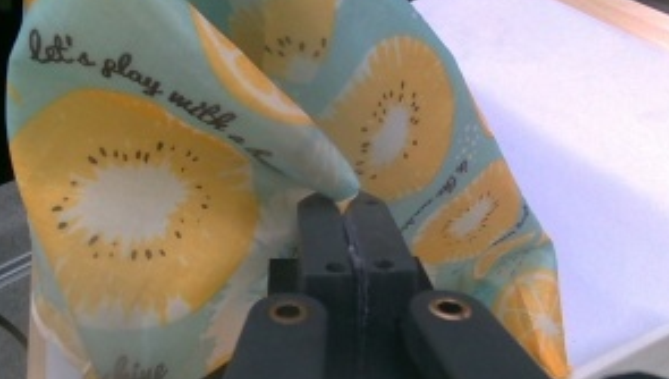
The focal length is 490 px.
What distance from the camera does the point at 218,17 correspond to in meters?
0.10

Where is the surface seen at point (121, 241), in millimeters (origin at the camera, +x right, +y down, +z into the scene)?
(-46, 11, 102)

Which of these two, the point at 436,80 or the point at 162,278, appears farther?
the point at 436,80

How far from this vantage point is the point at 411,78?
13.7cm

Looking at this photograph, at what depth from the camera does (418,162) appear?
160 millimetres

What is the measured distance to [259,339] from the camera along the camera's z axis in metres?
0.07

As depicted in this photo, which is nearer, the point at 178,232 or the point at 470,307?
the point at 470,307

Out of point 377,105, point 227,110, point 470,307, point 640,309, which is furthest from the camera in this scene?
point 640,309

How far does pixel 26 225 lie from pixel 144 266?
1.57 m

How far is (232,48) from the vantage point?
0.09 metres

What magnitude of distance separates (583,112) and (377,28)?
0.31 meters

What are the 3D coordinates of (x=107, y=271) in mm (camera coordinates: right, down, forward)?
(-48, 17, 100)

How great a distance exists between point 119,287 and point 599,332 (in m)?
0.25

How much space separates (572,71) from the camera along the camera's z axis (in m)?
0.41

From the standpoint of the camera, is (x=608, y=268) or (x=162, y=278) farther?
(x=608, y=268)

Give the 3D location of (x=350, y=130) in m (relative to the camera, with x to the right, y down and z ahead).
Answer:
(0.004, -0.016, 0.135)

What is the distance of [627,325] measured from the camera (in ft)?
0.85

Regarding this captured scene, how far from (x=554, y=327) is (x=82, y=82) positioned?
196mm

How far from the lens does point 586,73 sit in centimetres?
40.2

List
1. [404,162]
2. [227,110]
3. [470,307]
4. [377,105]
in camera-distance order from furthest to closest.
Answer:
[404,162] → [377,105] → [227,110] → [470,307]

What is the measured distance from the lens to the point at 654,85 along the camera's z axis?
1.244 ft

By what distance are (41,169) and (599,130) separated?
14.19 inches
